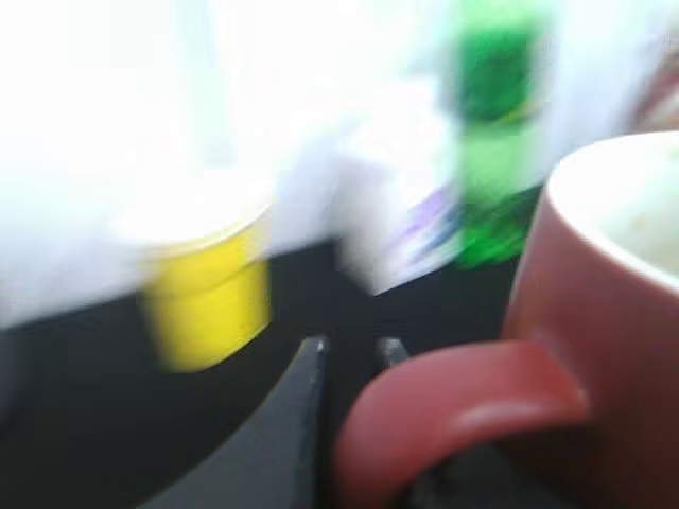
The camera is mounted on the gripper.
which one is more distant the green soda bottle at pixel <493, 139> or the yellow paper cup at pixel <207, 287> The green soda bottle sits farther back.
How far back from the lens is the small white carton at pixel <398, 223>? I'd estimate 33.3 centimeters.
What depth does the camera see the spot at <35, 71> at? The depth is 30.2 centimeters.
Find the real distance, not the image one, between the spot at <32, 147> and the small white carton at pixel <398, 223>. That's roughly 22.8 centimeters.
